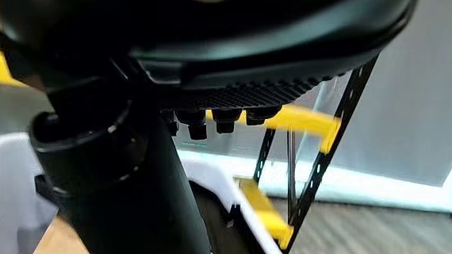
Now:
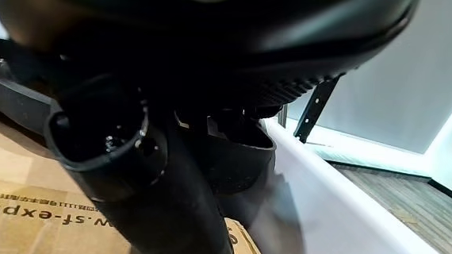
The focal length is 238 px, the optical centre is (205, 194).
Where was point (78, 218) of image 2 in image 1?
out of view
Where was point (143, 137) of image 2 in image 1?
on the gripper
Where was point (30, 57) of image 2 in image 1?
on the gripper
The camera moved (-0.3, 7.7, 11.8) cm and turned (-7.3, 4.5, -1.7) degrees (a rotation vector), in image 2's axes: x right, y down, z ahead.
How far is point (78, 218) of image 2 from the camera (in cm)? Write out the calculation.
In image 1: out of view, so can't triangulate
Depth ≈ 11.1 cm
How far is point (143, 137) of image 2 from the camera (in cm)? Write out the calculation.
In image 1: it moves with the camera, so can't triangulate
Depth ≈ 5.1 cm
